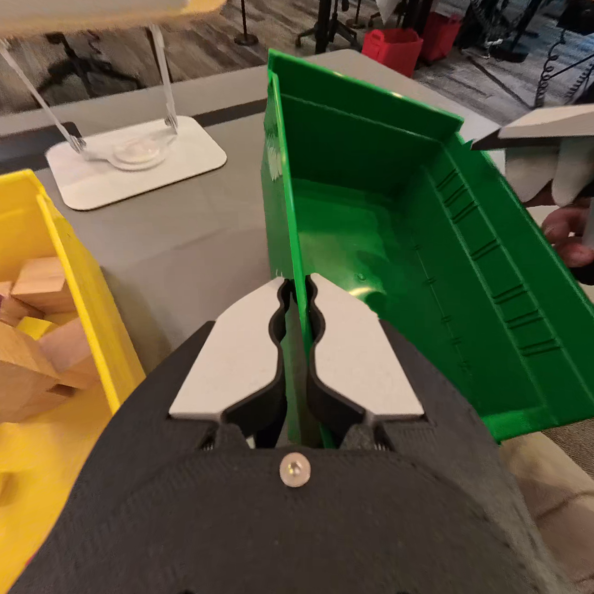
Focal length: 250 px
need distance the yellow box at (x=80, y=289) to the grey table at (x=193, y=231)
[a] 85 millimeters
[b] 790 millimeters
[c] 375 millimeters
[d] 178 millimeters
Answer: d
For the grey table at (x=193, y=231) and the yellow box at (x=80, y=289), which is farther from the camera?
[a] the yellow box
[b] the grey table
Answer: b
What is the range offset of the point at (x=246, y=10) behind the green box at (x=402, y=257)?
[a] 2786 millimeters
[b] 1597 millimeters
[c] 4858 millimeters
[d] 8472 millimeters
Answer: a
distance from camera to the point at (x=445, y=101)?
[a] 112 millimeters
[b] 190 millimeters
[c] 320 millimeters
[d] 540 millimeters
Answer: d
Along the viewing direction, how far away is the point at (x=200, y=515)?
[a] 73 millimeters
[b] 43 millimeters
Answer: b
